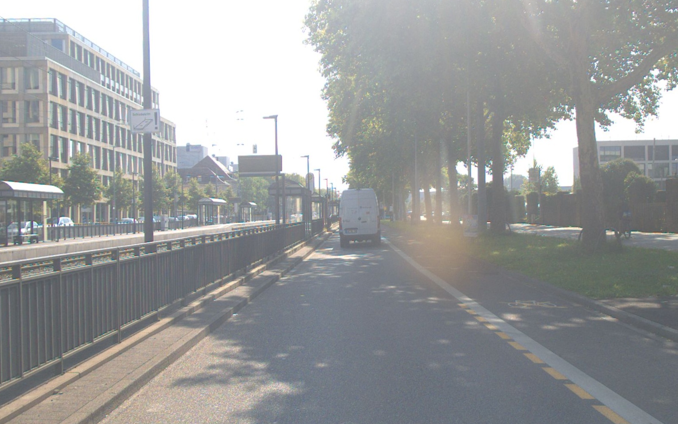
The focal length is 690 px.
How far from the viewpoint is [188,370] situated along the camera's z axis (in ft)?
22.1

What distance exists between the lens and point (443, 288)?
14.4 meters

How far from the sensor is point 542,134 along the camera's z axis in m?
51.9

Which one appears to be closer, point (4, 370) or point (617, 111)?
point (4, 370)

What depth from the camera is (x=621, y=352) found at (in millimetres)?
7813

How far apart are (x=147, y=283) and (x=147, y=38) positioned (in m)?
3.09

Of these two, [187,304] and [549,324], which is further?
[187,304]

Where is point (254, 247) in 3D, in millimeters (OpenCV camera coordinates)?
(-2108, 834, 17179)

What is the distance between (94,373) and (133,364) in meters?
0.42

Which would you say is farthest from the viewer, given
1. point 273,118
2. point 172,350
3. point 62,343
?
point 273,118

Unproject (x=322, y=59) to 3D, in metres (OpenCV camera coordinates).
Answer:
(-0.58, -5.13, 24.41)

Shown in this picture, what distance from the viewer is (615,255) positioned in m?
18.7

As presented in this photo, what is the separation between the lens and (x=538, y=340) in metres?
8.45

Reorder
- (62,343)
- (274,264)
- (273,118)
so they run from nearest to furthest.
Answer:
(62,343) < (274,264) < (273,118)

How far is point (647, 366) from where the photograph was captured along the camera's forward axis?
7.05m

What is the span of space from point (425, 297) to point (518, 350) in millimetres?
4985

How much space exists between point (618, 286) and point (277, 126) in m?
14.7

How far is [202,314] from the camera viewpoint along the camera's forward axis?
998 cm

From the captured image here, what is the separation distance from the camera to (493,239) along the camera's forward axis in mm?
30649

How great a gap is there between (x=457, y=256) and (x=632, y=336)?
14.8 m

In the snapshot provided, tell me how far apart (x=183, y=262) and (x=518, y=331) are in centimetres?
482

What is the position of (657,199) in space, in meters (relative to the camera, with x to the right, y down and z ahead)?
(19.71, -0.76, 42.01)

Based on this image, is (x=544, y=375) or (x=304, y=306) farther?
(x=304, y=306)
